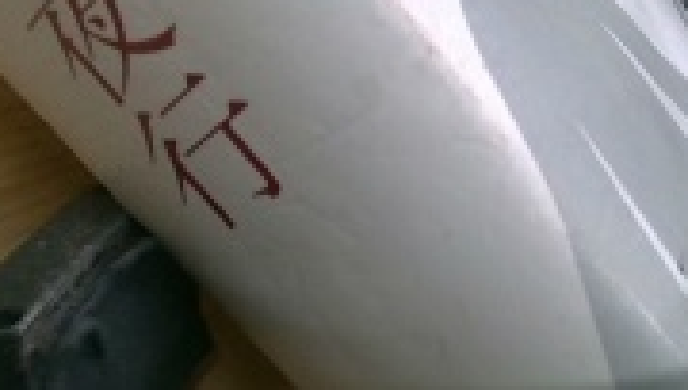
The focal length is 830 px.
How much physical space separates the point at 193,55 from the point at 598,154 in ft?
0.128

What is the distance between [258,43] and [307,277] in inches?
0.83

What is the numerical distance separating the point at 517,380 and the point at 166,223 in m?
0.035

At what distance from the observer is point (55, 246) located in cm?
7.4

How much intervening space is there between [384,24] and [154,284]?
0.034 metres

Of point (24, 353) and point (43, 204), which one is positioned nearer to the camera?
point (24, 353)

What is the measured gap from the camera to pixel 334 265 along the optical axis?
2.82 inches

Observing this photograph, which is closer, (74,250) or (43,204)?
(74,250)

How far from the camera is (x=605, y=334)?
0.071 metres

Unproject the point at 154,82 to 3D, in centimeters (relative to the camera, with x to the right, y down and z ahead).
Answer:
(-1.5, -0.9, 6.9)

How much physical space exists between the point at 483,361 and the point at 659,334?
0.016 metres

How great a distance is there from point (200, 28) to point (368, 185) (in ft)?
0.059

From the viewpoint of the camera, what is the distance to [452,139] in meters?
0.067

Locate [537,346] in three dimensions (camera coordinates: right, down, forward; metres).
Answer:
(0.017, 0.013, 0.070)

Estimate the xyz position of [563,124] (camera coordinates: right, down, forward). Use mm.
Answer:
(21, -7, 76)

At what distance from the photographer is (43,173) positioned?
0.110 meters

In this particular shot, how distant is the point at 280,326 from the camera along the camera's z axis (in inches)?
3.12

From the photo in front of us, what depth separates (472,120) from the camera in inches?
2.63

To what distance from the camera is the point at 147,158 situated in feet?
0.242

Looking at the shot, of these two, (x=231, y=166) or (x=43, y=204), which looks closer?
(x=231, y=166)

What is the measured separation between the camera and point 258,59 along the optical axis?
66 mm
